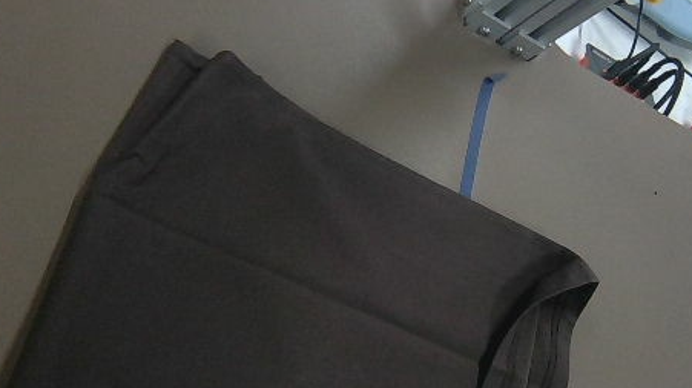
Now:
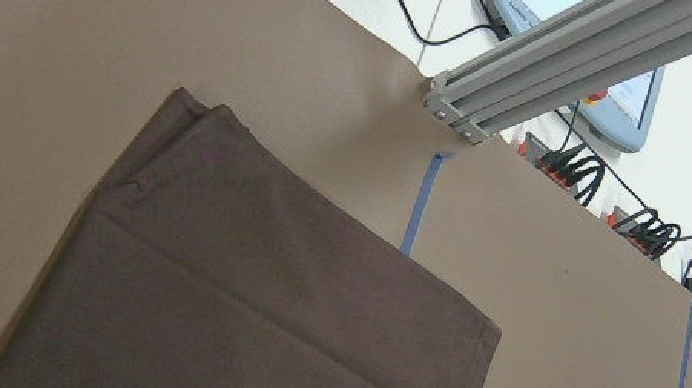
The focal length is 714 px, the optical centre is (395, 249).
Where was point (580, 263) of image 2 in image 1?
[670, 180]
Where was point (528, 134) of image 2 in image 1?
[588, 46]
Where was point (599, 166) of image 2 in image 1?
[676, 69]
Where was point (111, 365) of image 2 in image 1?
[142, 368]
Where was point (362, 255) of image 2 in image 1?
[416, 204]
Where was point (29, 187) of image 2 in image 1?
[18, 178]
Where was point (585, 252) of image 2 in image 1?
[673, 167]
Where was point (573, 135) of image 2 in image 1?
[640, 40]
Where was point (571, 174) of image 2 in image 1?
[644, 84]
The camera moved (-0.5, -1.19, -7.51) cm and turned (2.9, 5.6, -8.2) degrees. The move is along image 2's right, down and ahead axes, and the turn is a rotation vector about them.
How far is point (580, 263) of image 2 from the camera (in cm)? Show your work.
Match in image 1: (670, 180)
Lens distortion: small
With the camera's turn undone = (670, 180) rotated by (-2.9, -5.6, 8.2) degrees = (596, 251)
Disparity in x = 596 − 580 = 16 px
Pixels from centre = 596 − 395 = 201 px
Depth = (focal length × move right − pixels from centre × move ahead) ÷ disparity = (714 × (-0.5) − 201 × (-7.51)) ÷ 16 = (-357 − (-1509.51)) ÷ 16 = 1152.51 ÷ 16 = 72.0 cm
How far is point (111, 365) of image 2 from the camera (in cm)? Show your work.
Match in image 1: (142, 368)
Lens distortion: small
With the camera's turn undone = (142, 368) rotated by (-2.9, -5.6, 8.2) degrees = (40, 367)
Disparity in x = 40 − 111 = -71 px
Pixels from centre = 40 − 395 = -355 px
Depth = (focal length × move right − pixels from centre × move ahead) ÷ disparity = (714 × (-0.5) − (-355) × (-7.51)) ÷ (-71) = (-357 − 2666.05) ÷ (-71) = -3023.05 ÷ (-71) = 42.6 cm
